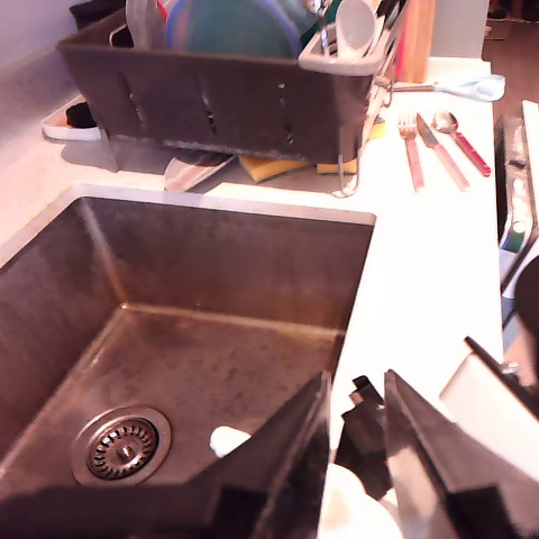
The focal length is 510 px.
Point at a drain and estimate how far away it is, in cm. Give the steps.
Location: (122, 446)
Opposite edges: (73, 445), (170, 445)
Apparent size = 170 - 73 = 97 px
True size ~ 11.5 cm
Depth = focal length * true size / apparent size = 510 * 11.5 / 97 = 60.5 cm
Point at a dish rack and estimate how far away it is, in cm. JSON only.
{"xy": [302, 109], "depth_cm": 53.8}
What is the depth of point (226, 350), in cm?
71.1
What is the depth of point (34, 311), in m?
0.613
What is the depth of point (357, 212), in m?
0.595
